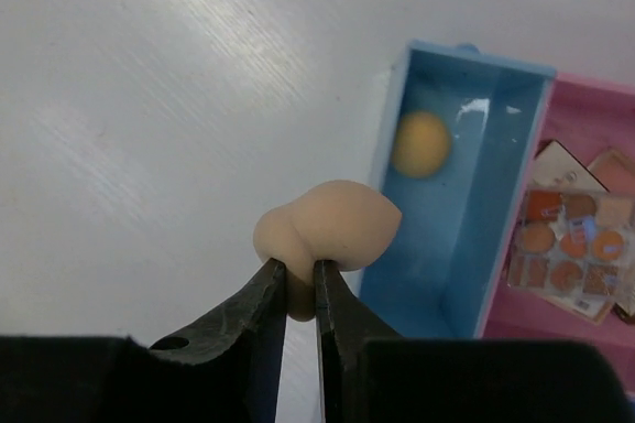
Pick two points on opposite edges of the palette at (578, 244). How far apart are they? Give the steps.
Real size ~ 6.4 cm
Endpoints: (572, 296), (586, 190)
Size in pixels = sqrt((586 - 572)**2 + (296 - 190)**2) = 107 px
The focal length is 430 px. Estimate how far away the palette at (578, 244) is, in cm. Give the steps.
Distance = focal length * real size / size in pixels = 430 * 6.4 / 107 = 25.7 cm
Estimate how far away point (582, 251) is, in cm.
25.5
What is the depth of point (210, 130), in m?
0.30
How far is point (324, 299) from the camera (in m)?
0.10
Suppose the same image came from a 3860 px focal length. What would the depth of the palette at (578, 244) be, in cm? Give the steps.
Distance = focal length * real size / size in pixels = 3860 * 6.4 / 107 = 230.9 cm
